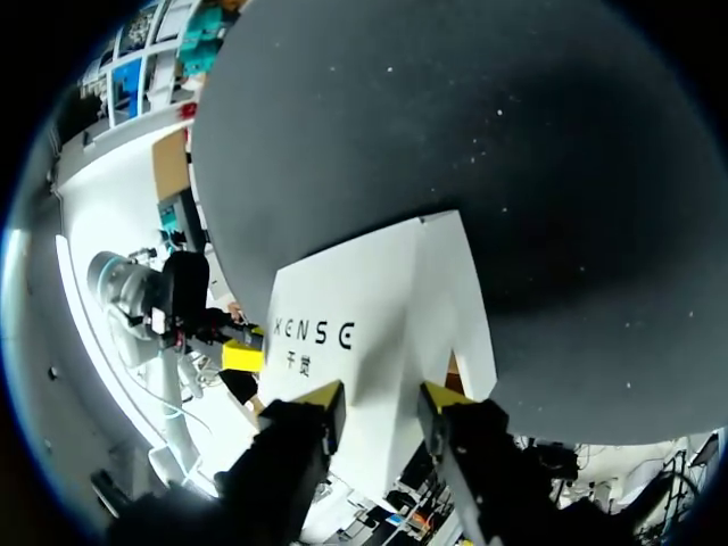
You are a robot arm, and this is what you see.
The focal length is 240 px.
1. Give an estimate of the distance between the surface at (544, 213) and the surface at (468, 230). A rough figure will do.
5 cm
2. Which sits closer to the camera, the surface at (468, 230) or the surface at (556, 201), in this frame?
the surface at (556, 201)
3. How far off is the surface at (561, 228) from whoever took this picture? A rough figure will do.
10 cm
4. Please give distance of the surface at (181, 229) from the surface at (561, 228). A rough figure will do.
174 cm
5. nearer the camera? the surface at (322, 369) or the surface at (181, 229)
the surface at (322, 369)
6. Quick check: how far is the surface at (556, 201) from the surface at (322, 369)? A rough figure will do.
17 cm
